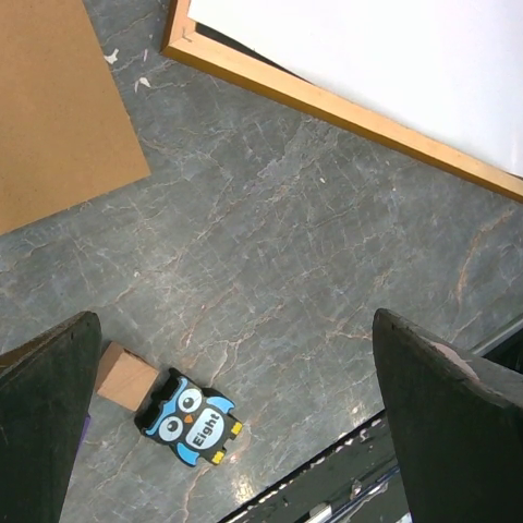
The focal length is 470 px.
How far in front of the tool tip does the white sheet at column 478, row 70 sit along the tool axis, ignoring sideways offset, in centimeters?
Roughly 34.7 cm.

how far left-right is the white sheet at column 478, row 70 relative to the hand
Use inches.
Roughly 9.2 in to the right for the white sheet at column 478, row 70.

